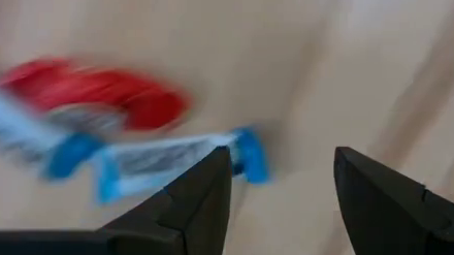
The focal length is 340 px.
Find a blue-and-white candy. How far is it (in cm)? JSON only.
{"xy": [179, 159], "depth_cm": 17.3}
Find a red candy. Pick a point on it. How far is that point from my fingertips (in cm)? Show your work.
Where the fingertips would meet: pixel (284, 160), depth: about 11.0 cm
Red candy: pixel (91, 98), depth: about 15.8 cm
Ahead = object depth - fingertip depth = 15.8 - 11.0 = 4.8 cm
Right of the fingertips: about -8.7 cm
Down from the fingertips: about -2.1 cm
Straight-line distance = sqrt(ahead^2 + right^2 + down^2) = sqrt(4.8^2 + (-8.7)^2 + (-2.1)^2) = 10.2 cm
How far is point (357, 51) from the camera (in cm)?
16.5
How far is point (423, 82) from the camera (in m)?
0.169
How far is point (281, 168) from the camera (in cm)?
18.3
